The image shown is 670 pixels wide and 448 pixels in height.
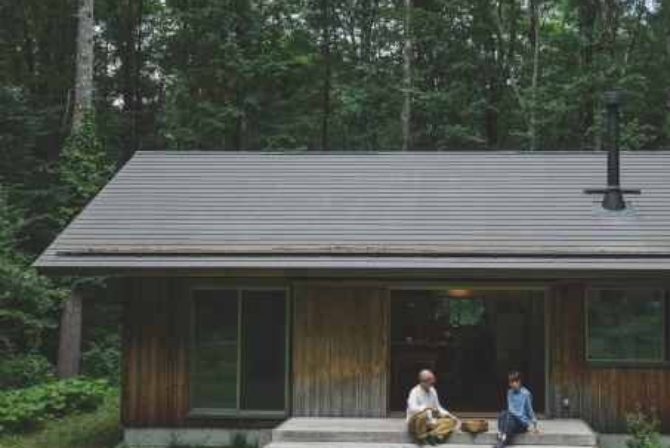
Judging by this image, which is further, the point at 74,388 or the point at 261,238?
the point at 74,388

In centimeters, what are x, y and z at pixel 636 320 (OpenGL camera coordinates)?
(419, -134, -1090)

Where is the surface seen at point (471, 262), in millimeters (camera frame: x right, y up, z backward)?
(1810, -511, -10654)

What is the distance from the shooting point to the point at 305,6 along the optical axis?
82.5ft

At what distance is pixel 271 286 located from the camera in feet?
38.4

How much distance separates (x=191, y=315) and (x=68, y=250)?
1.86 meters

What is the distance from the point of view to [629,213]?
11.9 metres

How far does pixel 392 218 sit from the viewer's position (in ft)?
39.9

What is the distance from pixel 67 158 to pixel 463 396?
30.9ft

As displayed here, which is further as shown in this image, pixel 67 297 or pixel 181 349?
pixel 67 297

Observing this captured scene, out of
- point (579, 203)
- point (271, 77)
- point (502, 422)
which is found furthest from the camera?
point (271, 77)

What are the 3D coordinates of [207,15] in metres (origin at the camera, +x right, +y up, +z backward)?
(-3.38, 5.61, -22.36)

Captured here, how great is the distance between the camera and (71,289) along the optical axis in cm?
1627

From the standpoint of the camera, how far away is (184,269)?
36.3 feet

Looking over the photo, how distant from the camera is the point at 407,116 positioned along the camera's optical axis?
2205cm

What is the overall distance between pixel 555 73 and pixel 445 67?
11.1 feet

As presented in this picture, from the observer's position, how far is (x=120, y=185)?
13.7 meters

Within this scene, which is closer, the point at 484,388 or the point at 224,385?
the point at 224,385

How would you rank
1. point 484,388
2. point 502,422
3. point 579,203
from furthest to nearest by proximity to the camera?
point 484,388 > point 579,203 > point 502,422

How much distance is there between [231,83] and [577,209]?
491 inches

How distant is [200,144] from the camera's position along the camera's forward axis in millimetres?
23235

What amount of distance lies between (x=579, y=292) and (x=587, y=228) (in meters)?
0.98

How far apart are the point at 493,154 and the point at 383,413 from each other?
544 centimetres
